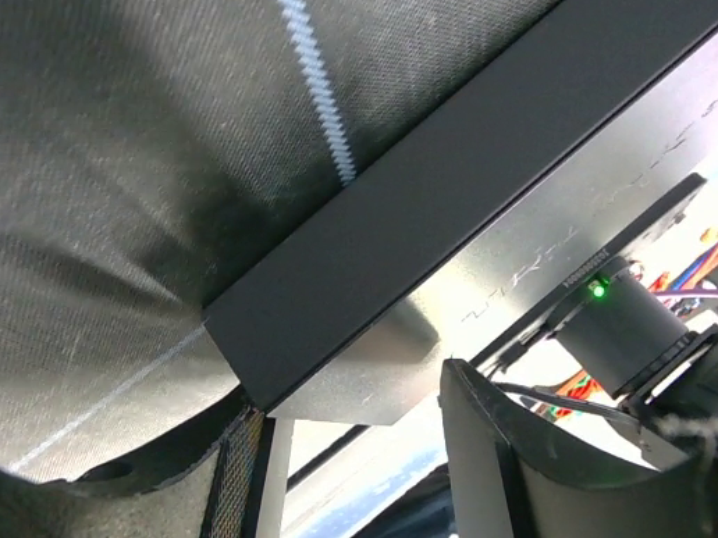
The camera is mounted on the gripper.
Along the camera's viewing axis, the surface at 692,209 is 422mm out.
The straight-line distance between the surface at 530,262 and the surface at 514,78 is 49mm.
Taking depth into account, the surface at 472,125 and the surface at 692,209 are 403mm apart.
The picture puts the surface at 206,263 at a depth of 98mm.
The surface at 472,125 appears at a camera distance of 102mm.
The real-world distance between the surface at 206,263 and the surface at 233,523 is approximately 43mm.
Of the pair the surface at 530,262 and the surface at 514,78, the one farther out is the surface at 530,262.
